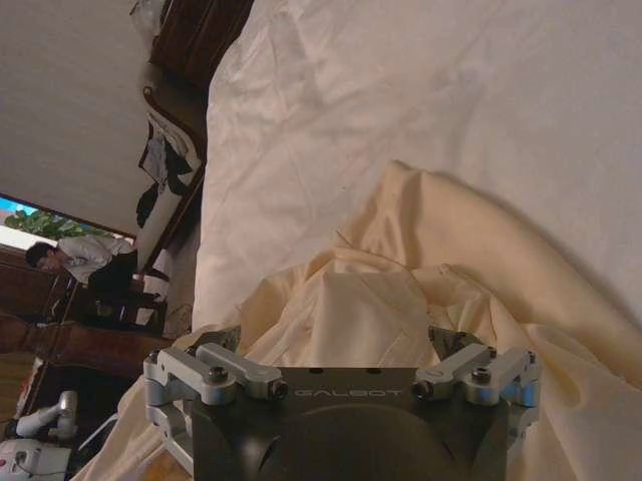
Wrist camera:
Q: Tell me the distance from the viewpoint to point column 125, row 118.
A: 11.7 ft
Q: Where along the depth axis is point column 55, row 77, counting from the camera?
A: 10.7 ft
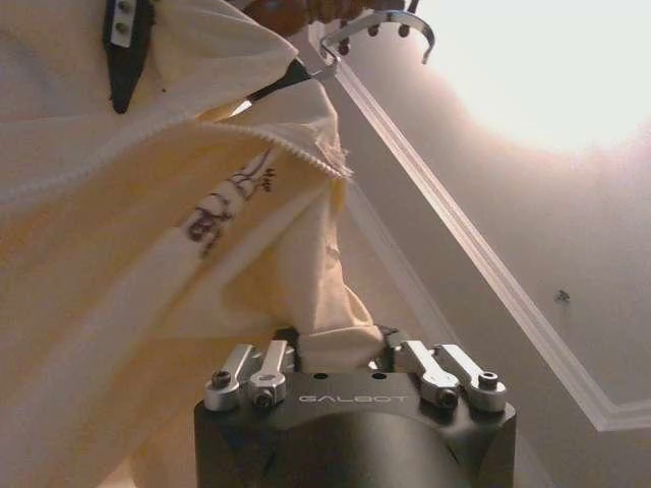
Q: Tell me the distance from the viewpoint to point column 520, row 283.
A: 6.5 ft
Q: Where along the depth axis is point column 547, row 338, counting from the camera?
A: 6.2 ft
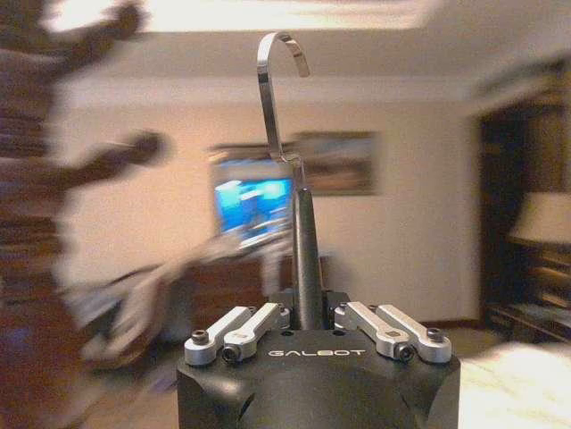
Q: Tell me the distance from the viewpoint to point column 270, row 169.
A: 10.8 ft
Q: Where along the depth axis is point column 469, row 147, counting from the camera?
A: 11.1 ft
